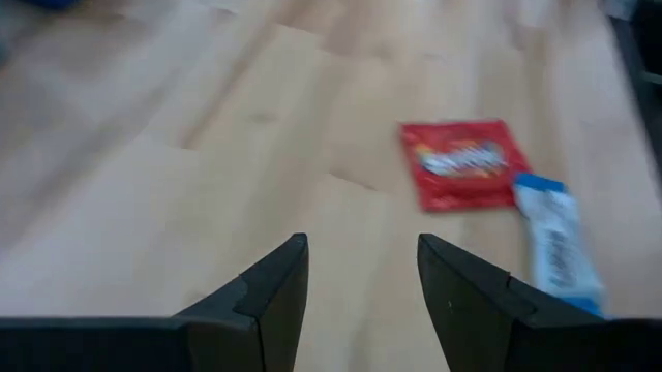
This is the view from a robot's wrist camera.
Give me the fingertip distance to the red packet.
14.7 cm.
